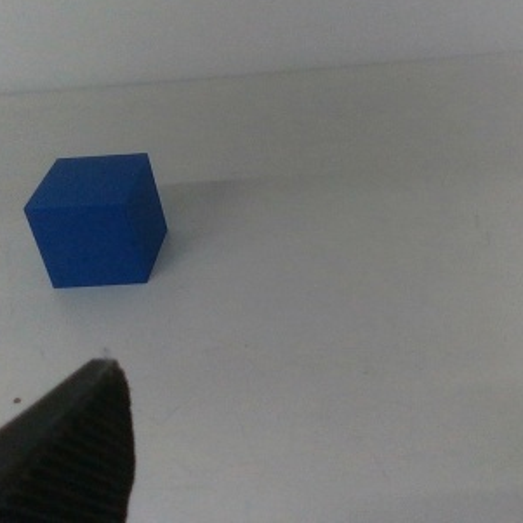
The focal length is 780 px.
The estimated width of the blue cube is 7.3 cm.
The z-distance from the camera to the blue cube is 38.9 cm.
